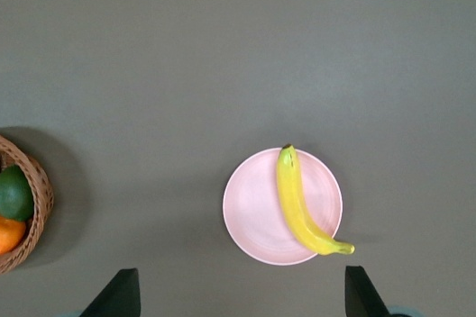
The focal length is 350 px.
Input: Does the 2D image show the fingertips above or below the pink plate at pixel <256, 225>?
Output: below
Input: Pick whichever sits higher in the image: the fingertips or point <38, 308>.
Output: the fingertips
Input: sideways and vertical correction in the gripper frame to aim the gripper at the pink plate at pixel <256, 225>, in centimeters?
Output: left: 0.1 cm / down: 12.5 cm
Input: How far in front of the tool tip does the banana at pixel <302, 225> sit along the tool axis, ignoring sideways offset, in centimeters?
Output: 39.7 cm
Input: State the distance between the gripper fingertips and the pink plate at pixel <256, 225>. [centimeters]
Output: 43.8 cm
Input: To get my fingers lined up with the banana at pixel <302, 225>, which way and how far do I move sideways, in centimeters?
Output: right: 7.5 cm
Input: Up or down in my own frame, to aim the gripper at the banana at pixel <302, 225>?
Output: down
